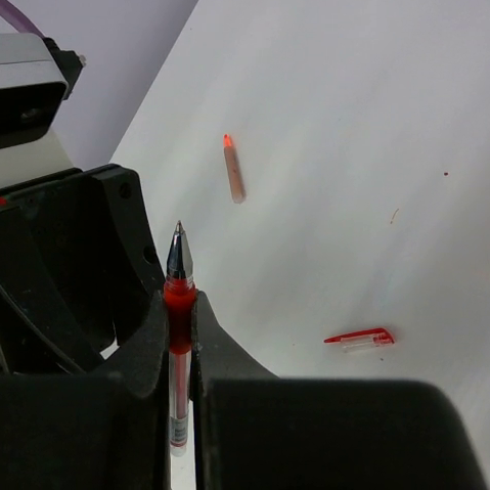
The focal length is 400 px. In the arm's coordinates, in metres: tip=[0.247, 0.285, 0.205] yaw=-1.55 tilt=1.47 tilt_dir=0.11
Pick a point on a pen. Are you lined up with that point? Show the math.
Pen: at (180, 293)
Going straight down, the gripper lands at: (384, 387)
Gap right in the image ≈ 0.012 m, after correcting for the viewing angle (in raw pixels, the point is left of the landing spot)
Gap up in the image ≈ -0.005 m, after correcting for the viewing angle (in raw pixels, the point is above the landing spot)
Image right, in the arm's axes = (cos(yaw), sin(yaw)) = (cos(-1.55), sin(-1.55)) = (0.021, -1.000)
Image up, in the arm's axes = (-sin(yaw), cos(yaw)) = (1.000, 0.021)
Move = gap right × image right + gap up × image up = 0.012 × (0.021, -1.000) + (-0.005) × (1.000, 0.021) = (-0.005, -0.012) m
Target = tip + move = (0.247, 0.285) + (-0.005, -0.012) = (0.242, 0.273) m
Length of the move = √((-0.005)² + (-0.012)²) = 0.013 m
Lined up (within 0.02 m)? 0.013 < 0.02, so yes
